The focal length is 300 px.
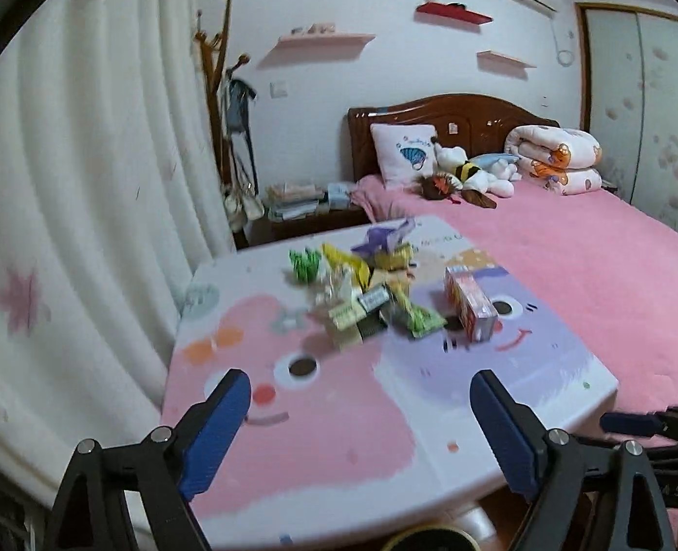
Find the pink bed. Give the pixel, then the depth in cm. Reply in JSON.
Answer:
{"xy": [601, 280], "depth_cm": 69.4}

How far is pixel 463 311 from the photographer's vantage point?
1.412 ft

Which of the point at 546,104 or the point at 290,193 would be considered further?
the point at 546,104

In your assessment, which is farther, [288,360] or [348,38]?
[348,38]

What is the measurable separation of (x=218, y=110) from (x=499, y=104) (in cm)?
173.3

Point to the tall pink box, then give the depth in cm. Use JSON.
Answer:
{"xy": [470, 304], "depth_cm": 40.7}

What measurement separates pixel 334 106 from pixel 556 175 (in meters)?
1.37

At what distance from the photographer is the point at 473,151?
5.563 feet

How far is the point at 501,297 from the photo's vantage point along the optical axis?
1.609ft

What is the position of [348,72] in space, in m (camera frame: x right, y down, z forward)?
(0.037, -1.125, 1.390)

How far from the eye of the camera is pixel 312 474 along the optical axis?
0.28m

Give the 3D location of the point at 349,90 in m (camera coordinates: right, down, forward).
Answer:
(0.046, -1.033, 1.446)

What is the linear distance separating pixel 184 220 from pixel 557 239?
1.24 m

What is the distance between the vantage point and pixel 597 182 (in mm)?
1432

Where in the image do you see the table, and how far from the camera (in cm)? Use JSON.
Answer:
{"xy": [309, 450], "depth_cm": 30.6}

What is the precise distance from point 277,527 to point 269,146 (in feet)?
5.28

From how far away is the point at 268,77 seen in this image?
129.7cm

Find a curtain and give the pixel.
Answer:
[65, 207]

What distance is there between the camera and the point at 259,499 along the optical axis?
25.6 centimetres

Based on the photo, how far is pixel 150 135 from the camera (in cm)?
50.2

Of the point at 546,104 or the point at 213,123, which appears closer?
the point at 213,123
